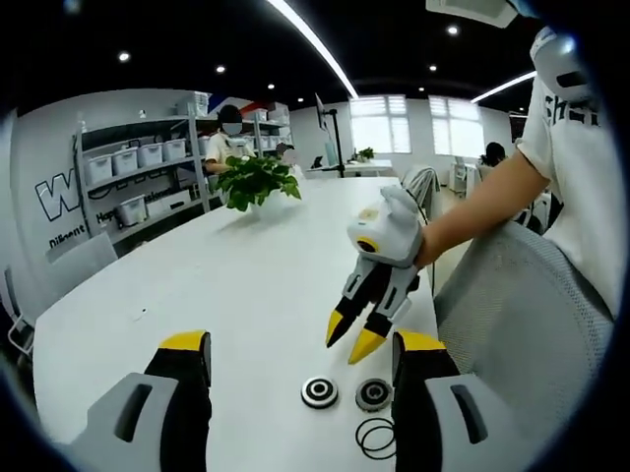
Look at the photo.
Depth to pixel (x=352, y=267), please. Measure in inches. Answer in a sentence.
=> Pixel (x=352, y=267) lies at roughly 18.4 in from the camera.
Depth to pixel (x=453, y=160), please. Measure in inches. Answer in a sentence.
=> Pixel (x=453, y=160) lies at roughly 174.6 in from the camera.
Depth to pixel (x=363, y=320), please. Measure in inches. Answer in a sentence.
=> Pixel (x=363, y=320) lies at roughly 12.5 in from the camera.
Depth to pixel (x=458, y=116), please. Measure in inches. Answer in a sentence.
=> Pixel (x=458, y=116) lies at roughly 152.7 in from the camera.
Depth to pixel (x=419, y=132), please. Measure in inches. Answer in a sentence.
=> Pixel (x=419, y=132) lies at roughly 177.6 in from the camera.
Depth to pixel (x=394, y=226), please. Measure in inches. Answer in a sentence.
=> Pixel (x=394, y=226) lies at roughly 7.9 in from the camera.
